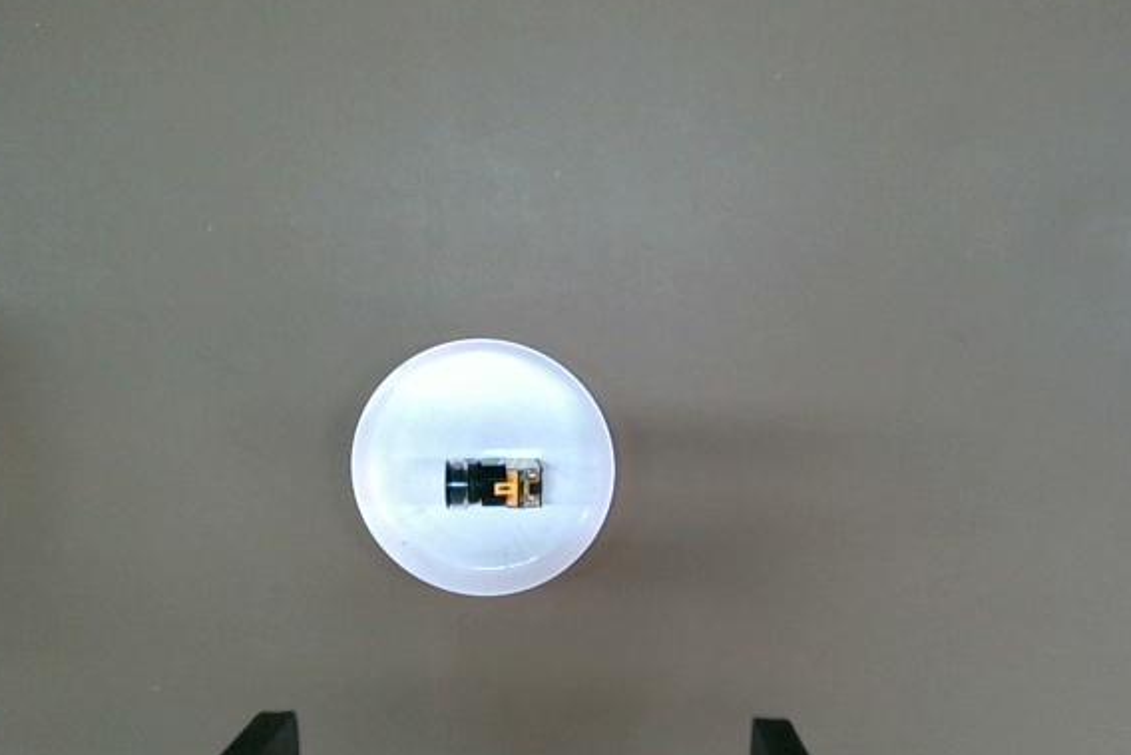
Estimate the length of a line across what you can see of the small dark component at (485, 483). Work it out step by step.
Physical size: about 6.4 cm
Endpoints: (447, 483), (540, 483)
Size in the image = 540 - 447 = 93 px
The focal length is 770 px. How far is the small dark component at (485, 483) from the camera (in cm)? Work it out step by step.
Depth = focal length * physical size / size in the image = 770 * 6.4 / 93 = 53.0 cm
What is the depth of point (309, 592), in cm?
57.9
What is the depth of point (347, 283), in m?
0.536
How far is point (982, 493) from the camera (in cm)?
57.1
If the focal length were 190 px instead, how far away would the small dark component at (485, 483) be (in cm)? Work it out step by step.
Depth = focal length * physical size / size in the image = 190 * 6.4 / 93 = 13.1 cm
